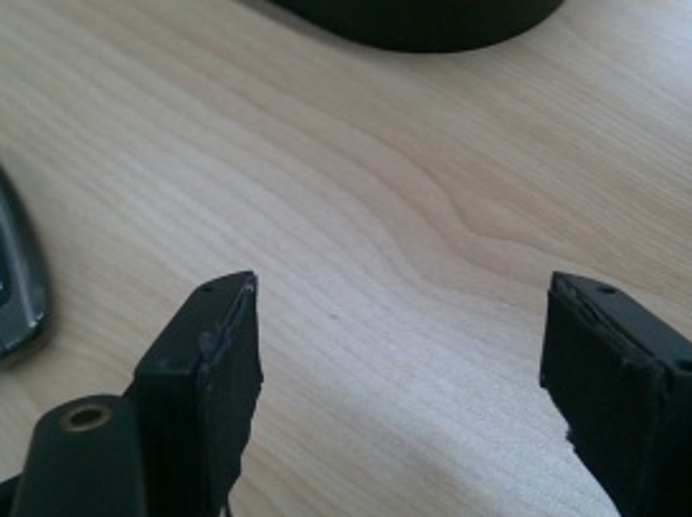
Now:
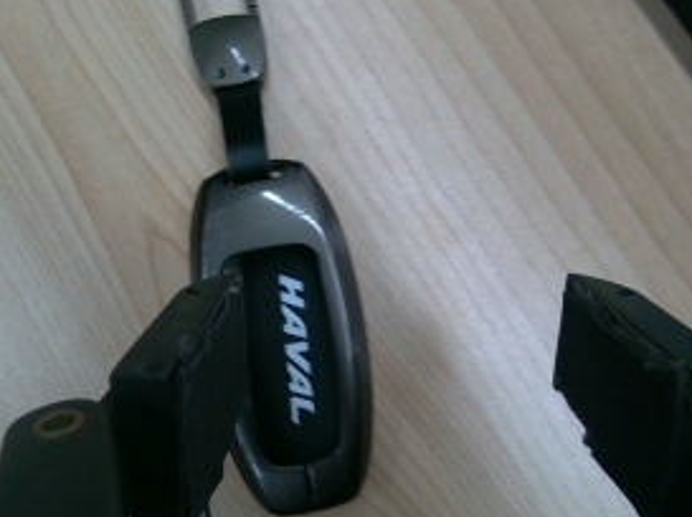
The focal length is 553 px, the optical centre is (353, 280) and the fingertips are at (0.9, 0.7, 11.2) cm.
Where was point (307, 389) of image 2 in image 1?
out of view
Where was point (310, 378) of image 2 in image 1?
out of view
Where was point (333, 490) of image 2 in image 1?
[16, 337]
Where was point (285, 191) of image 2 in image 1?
out of view
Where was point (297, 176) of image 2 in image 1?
out of view
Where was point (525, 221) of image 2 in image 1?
[156, 126]
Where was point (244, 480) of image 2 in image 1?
out of view
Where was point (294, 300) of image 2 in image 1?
out of view
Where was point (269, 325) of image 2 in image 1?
out of view
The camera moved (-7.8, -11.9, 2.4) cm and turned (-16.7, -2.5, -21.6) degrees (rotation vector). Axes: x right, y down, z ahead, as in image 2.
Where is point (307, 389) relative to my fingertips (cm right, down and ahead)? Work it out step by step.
In image 1: out of view, so can't triangulate
Estimated depth ≈ 13.4 cm
Right of the camera = (x − centre x) × depth / focal length = (307 − 353) × 13.4 / 553 = -1.1 cm
Down from the camera = (y − centre y) × depth / focal length = (389 − 280) × 13.4 / 553 = 2.6 cm
Offset = (right, down, depth) − fingertips = (-1.1, 2.6, 13.4) − (0.9, 0.7, 11.2) = (-2.0, 1.9, 2.2) cm
Would the fingertips close on that exact spot? no
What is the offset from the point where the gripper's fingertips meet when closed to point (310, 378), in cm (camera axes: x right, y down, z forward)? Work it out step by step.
In image 1: out of view, so can't triangulate
Estimated depth ≈ 13.5 cm
Right of the camera = (x − centre x) × depth / focal length = (310 − 353) × 13.5 / 553 = -1.0 cm
Down from the camera = (y − centre y) × depth / focal length = (378 − 280) × 13.5 / 553 = 2.4 cm
Offset = (right, down, depth) − fingertips = (-1.0, 2.4, 13.5) − (0.9, 0.7, 11.2) = (-1.9, 1.7, 2.3) cm
Would the fingertips close on that exact spot? no
